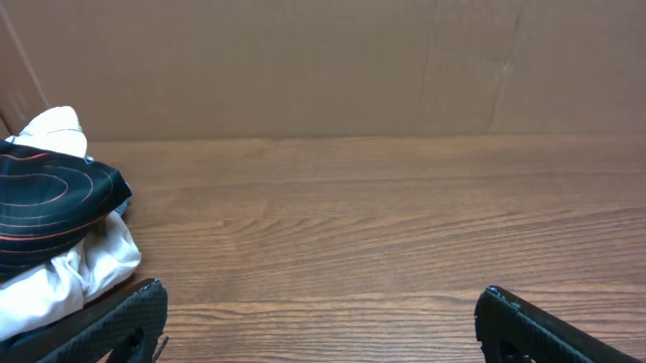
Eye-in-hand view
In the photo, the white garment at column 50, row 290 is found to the left of the gripper.
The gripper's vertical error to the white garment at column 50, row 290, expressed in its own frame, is 0.102 metres down.
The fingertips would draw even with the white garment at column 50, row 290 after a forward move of 0.105 metres.
